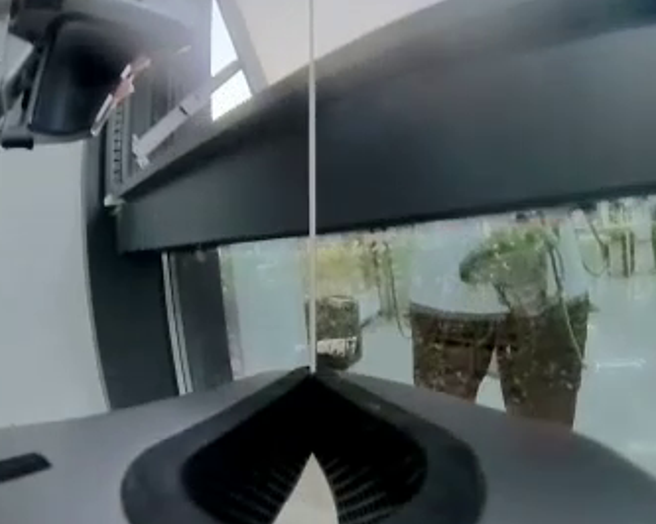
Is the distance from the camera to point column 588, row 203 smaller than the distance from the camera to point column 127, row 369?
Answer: Yes
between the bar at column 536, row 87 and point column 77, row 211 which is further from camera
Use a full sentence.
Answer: Of the bar at column 536, row 87 and point column 77, row 211, the camera is farther from point column 77, row 211.
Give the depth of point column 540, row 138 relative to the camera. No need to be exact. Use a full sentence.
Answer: Seen from the camera, point column 540, row 138 lies at a depth of 98 mm.
